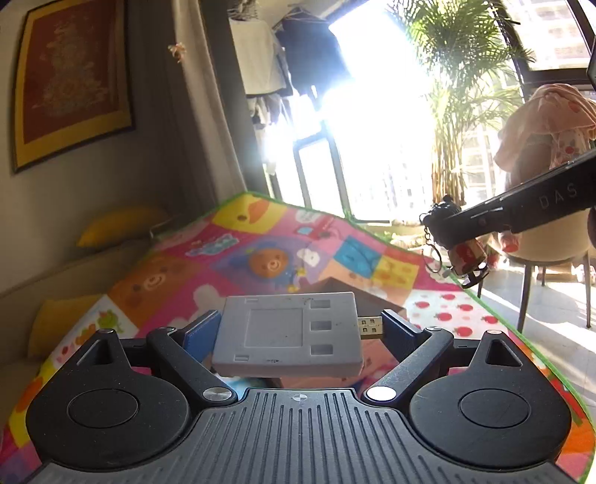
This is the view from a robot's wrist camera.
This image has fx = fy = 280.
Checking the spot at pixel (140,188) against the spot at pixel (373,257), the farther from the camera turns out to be the spot at pixel (140,188).
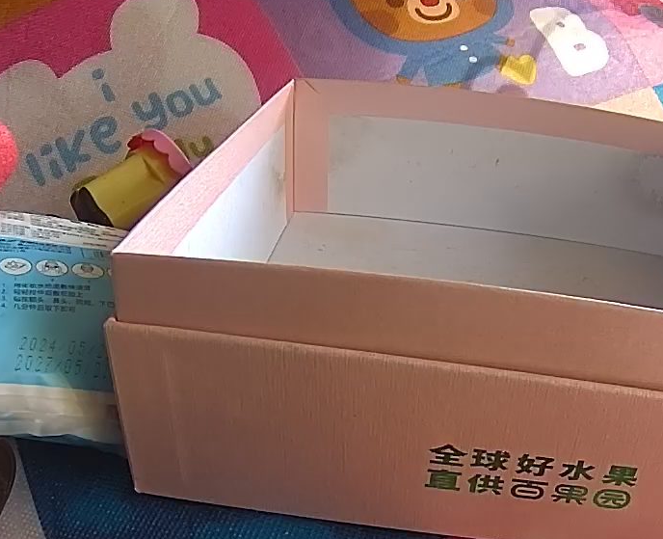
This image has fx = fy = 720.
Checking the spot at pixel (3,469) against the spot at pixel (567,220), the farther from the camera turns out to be the spot at pixel (567,220).
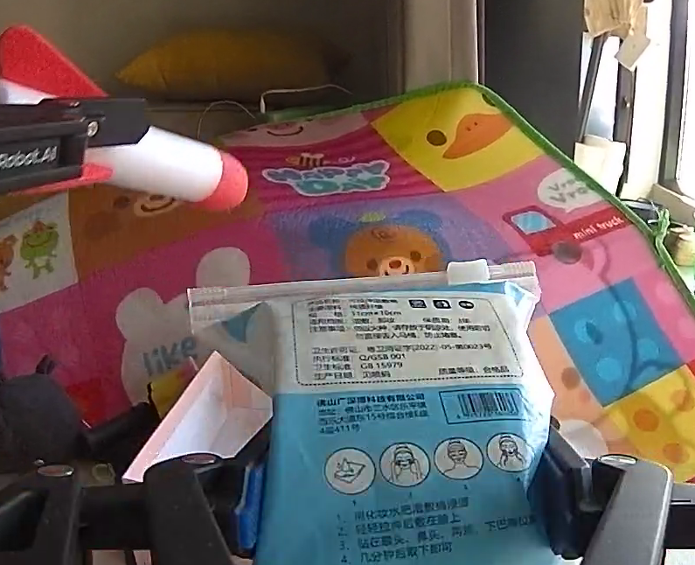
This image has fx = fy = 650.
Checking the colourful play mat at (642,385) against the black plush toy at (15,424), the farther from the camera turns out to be the colourful play mat.
